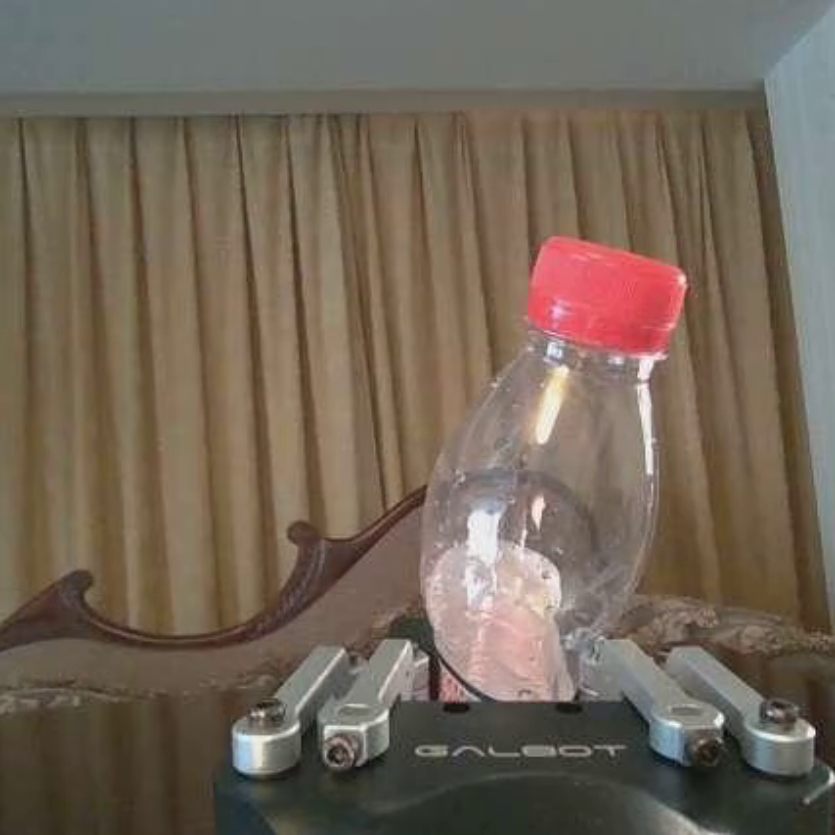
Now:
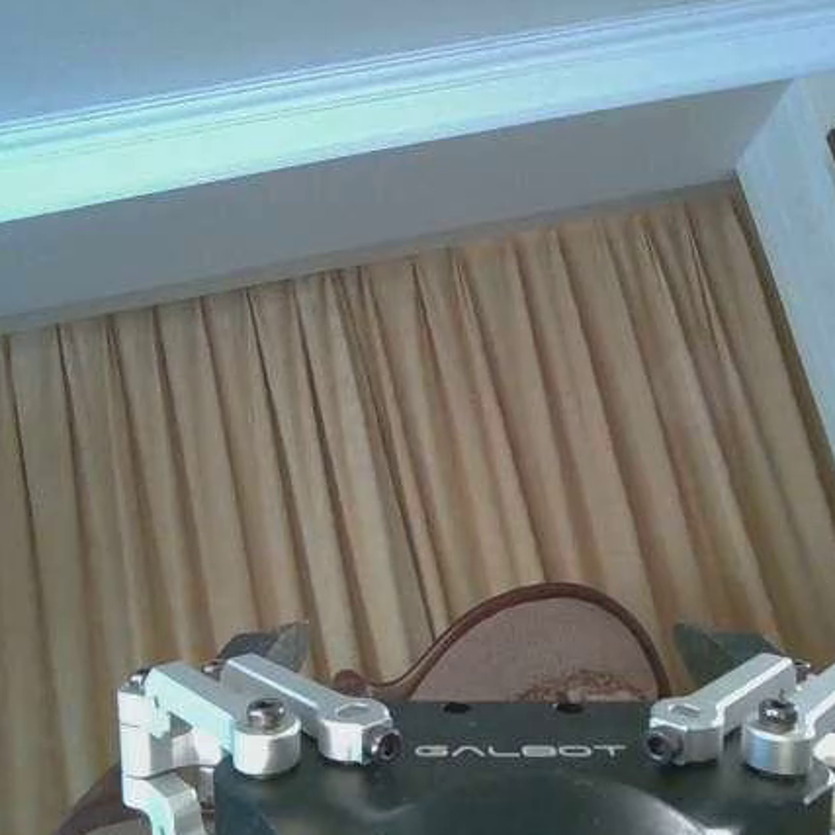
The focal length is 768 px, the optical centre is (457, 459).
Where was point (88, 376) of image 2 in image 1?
[51, 181]
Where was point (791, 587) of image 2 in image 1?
[732, 509]
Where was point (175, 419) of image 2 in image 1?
[142, 244]
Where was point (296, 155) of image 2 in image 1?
out of view
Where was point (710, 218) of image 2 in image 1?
[723, 131]
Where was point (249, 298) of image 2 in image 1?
[237, 127]
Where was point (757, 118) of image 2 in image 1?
[801, 27]
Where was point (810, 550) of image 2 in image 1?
[756, 476]
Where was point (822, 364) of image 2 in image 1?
[811, 294]
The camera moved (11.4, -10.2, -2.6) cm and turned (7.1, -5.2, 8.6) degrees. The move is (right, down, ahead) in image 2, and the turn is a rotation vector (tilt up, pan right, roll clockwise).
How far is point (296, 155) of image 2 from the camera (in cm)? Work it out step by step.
Same point in image 1: out of view, so can't triangulate
Depth by eye ≈ 196.2 cm
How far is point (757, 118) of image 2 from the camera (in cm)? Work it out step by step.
Same point in image 1: (801, 27)
Lens distortion: small
With the camera's turn undone = (801, 27) rotated by (-7.1, 5.2, -8.6) degrees = (801, 81)
Shift in x = 801 - 757 = 44 px
Pixels from centre = 801 - 457 = 344 px
Depth = (focal length × move right - pixels from centre × move ahead) / shift = (768 × 11.4 - 344 × (-2.6)) / 44 = (8755.2 - (-894.4)) / 44 = 9649.6 / 44 = 219.3 cm
